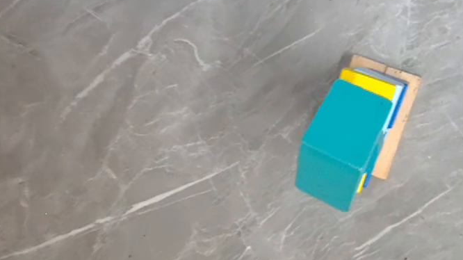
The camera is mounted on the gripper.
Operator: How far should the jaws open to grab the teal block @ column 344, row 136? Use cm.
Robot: ~3.2 cm
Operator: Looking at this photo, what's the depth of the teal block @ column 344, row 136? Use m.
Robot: ~0.213 m
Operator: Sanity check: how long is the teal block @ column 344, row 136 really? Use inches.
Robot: ~2.1 in
